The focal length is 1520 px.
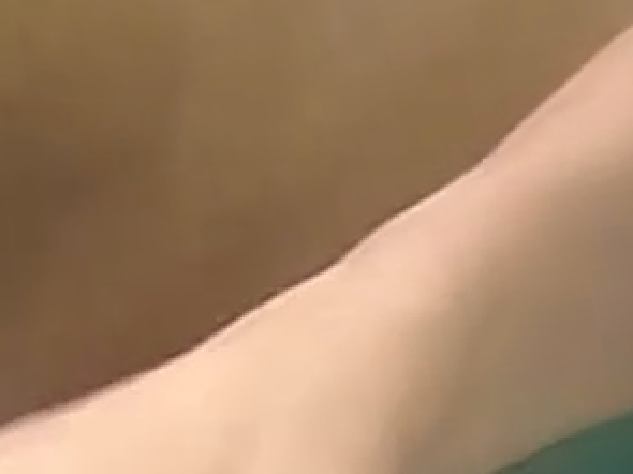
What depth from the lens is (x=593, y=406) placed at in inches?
13.38

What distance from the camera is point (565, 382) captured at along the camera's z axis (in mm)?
326

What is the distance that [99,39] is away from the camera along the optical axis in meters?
0.55

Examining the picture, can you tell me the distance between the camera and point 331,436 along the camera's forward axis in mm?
240

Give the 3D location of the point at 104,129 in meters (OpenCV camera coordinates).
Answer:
(-0.082, -0.042, 0.585)

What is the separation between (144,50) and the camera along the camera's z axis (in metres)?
0.57

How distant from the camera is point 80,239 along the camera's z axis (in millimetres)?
619

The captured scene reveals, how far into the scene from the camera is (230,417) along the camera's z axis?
0.788 ft

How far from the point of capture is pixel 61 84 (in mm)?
555

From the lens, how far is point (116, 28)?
0.55 m
